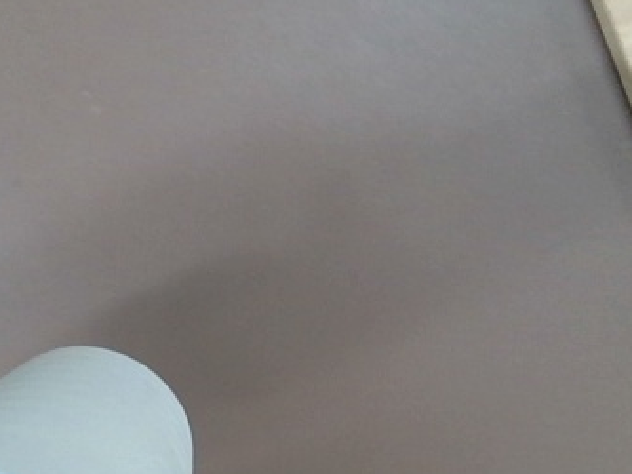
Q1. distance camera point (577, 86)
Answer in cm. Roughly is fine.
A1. 38 cm.

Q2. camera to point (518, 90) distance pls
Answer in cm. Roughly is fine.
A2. 38 cm.

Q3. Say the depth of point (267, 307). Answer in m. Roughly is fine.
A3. 0.40 m.

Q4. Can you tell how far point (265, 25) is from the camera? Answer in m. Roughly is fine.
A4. 0.37 m.

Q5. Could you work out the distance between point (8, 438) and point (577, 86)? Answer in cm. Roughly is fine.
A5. 32 cm.

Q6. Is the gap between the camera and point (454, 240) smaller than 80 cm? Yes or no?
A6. Yes.

